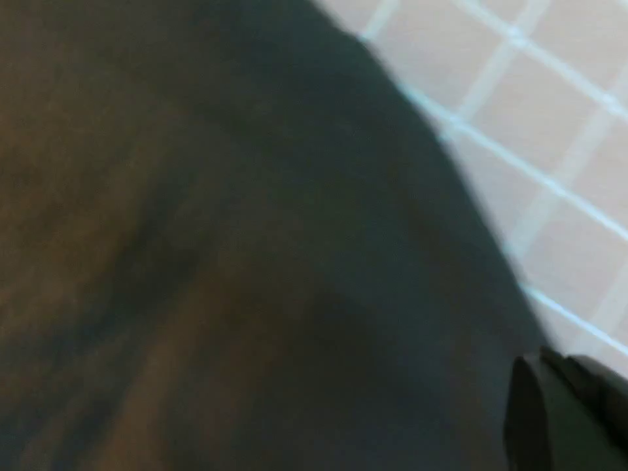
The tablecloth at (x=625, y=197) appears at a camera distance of 0.228 m.
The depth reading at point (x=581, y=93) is 0.226 m.
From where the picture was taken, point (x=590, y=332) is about 0.224 m away.
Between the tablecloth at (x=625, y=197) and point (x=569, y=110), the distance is 0.040 m.
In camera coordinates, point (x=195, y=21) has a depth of 0.212 m.
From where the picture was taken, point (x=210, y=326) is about 0.210 m away.
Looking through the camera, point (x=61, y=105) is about 0.208 m away.
